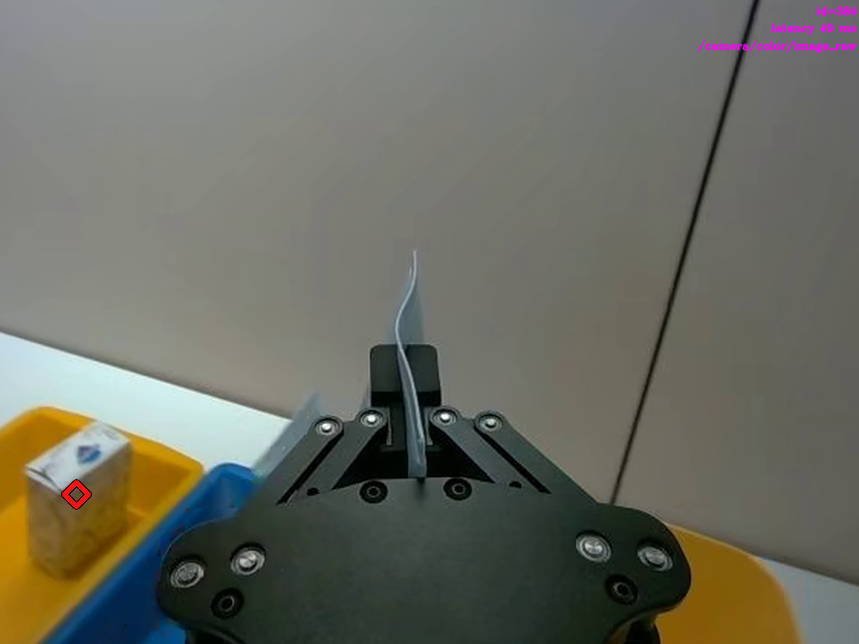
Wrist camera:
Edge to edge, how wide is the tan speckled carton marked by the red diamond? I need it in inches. The tan speckled carton marked by the red diamond is approximately 2.9 inches in width.
